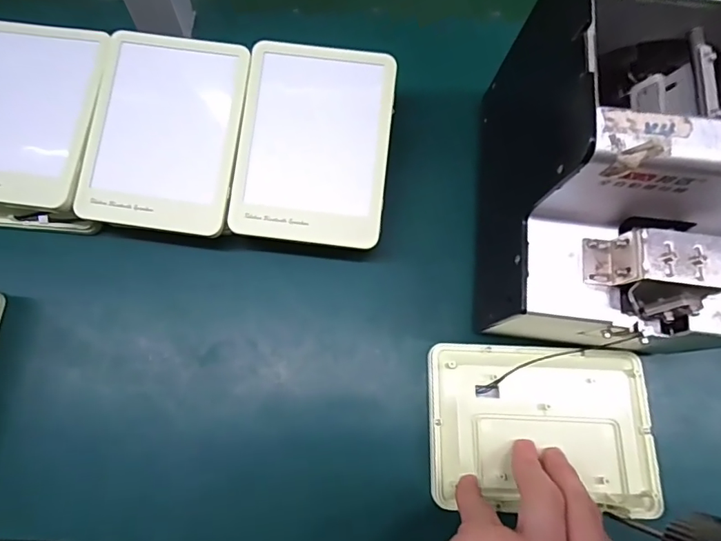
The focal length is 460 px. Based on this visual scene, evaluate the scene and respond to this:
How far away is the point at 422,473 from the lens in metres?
0.292

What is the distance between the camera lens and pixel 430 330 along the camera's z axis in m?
0.320

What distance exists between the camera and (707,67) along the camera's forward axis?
231 millimetres

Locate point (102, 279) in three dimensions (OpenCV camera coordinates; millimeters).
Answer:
(-183, 7, 309)

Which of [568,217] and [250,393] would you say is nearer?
[568,217]

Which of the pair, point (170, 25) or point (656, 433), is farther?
point (170, 25)

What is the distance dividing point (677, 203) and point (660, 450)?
6.03 inches

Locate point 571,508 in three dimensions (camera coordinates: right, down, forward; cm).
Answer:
(10.0, 11.5, 23.2)

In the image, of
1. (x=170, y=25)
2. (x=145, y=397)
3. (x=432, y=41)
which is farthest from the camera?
(x=432, y=41)

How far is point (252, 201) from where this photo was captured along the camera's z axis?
29.7cm

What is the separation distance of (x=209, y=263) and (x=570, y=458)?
26.3cm

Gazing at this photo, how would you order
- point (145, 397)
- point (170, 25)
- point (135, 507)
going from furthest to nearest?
point (170, 25) → point (145, 397) → point (135, 507)

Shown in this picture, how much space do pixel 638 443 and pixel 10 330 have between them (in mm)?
414

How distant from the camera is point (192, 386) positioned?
0.294m

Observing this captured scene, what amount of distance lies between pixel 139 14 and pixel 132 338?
0.811 feet

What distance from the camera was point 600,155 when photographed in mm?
203

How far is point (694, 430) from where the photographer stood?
1.037 ft

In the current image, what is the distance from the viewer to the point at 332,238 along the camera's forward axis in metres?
0.299

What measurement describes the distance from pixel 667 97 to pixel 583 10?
7.0 centimetres

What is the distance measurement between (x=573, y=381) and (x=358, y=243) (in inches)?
6.32

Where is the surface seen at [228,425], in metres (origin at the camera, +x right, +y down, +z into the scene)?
(-0.086, 0.100, 0.290)

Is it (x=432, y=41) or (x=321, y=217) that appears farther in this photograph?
(x=432, y=41)

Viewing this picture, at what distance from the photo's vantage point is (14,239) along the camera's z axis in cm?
32.0
